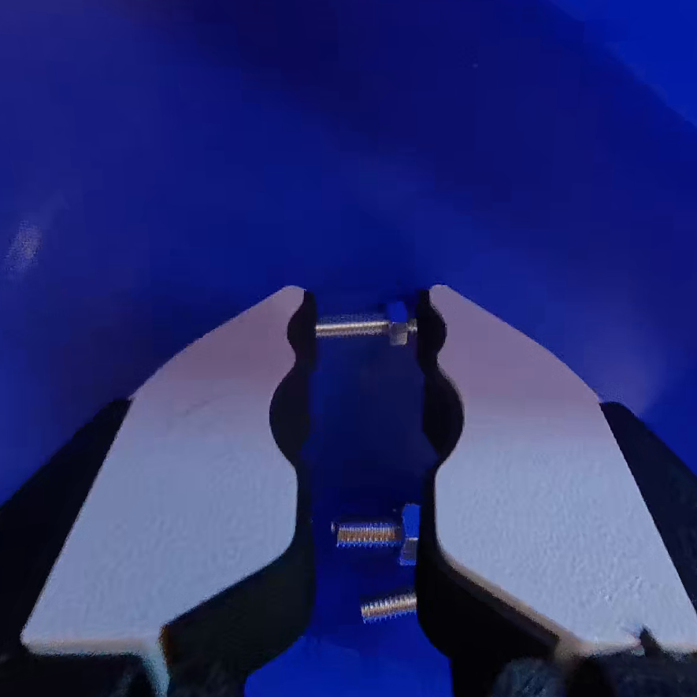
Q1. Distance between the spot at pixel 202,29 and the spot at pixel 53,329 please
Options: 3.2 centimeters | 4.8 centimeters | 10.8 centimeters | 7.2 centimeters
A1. 7.2 centimeters

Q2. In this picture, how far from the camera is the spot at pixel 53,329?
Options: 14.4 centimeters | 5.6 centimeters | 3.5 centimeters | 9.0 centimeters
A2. 14.4 centimeters

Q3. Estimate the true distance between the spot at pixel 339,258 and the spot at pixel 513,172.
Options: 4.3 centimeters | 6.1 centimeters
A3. 4.3 centimeters

